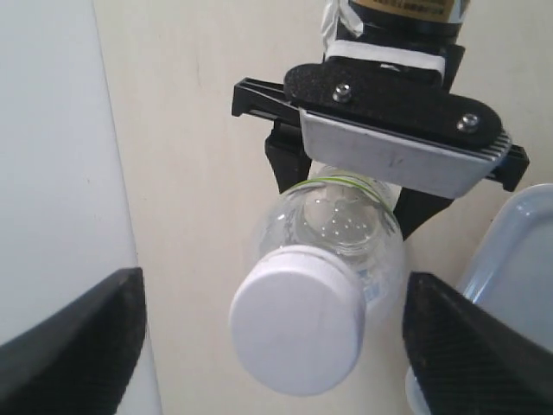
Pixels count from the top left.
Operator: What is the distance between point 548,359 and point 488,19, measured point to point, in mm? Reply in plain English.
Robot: Measured in 3D, the distance from point 548,359 to point 488,19 is 280 mm.
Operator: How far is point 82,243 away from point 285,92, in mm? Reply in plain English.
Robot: In the real scene, point 82,243 and point 285,92 are separated by 346 mm, point to point.
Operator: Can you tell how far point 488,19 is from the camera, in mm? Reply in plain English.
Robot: From where the picture was taken, point 488,19 is about 294 mm away.
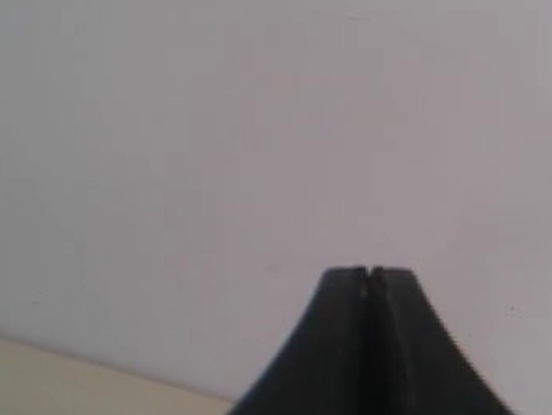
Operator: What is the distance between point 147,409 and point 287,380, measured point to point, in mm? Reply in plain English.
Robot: Measured in 3D, the distance from point 147,409 to point 287,380 is 598 mm.
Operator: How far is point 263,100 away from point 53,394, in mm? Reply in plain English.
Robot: In the real scene, point 263,100 and point 53,394 are separated by 268 mm, point to point.
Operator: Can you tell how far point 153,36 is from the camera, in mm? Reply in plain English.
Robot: From where the picture was taken, point 153,36 is about 618 mm away.
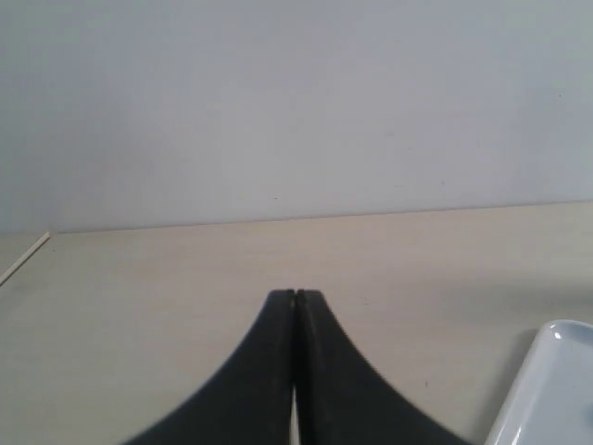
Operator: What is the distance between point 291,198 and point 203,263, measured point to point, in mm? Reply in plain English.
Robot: Measured in 3D, the distance from point 291,198 to point 203,263 is 164 mm.
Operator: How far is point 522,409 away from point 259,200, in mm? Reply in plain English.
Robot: In the real scene, point 522,409 and point 259,200 are separated by 427 mm, point to point.
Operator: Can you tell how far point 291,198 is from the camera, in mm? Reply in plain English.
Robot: From where the picture was taken, point 291,198 is about 680 mm away.
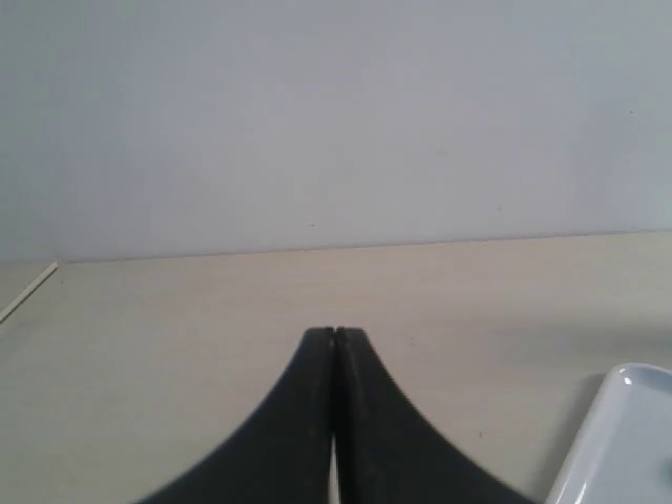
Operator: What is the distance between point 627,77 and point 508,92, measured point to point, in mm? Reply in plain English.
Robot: Measured in 3D, the distance from point 627,77 to point 508,92 is 137 mm.
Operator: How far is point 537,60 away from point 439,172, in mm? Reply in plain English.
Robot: In the real scene, point 537,60 and point 439,172 are separated by 167 mm, point to point.
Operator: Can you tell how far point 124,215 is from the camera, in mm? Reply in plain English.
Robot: From where the picture was taken, point 124,215 is about 667 mm away.
